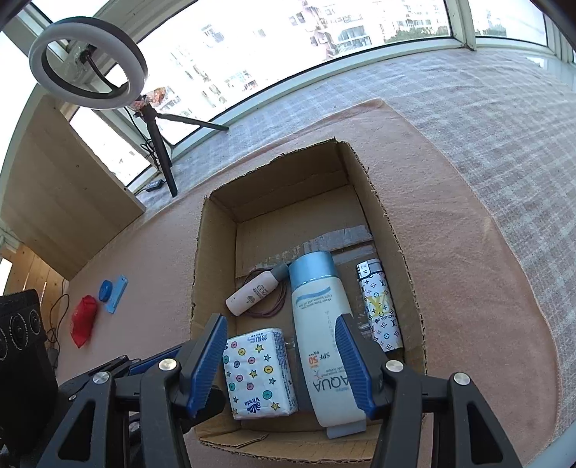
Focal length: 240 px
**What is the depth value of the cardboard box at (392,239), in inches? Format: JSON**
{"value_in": 6.0}

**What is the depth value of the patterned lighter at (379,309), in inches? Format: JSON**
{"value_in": 6.7}

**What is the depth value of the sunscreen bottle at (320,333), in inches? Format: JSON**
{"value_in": 6.5}

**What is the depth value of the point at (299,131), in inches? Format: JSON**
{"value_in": 14.7}

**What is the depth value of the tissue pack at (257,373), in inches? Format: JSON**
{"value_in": 6.5}

